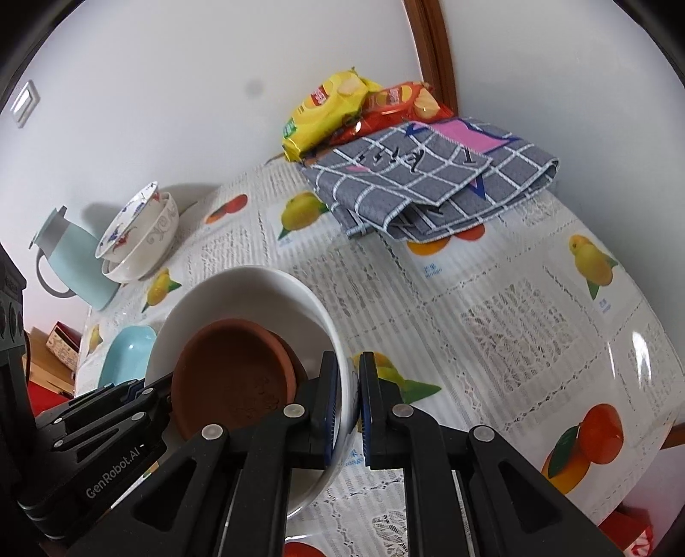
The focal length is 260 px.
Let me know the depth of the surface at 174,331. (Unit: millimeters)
129 mm
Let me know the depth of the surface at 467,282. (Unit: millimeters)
212 mm
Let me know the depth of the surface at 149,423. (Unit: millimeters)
76 mm
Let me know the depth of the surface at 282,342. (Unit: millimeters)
115 mm
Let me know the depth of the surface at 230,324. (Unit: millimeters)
117 mm
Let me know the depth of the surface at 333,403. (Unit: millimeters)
83 mm
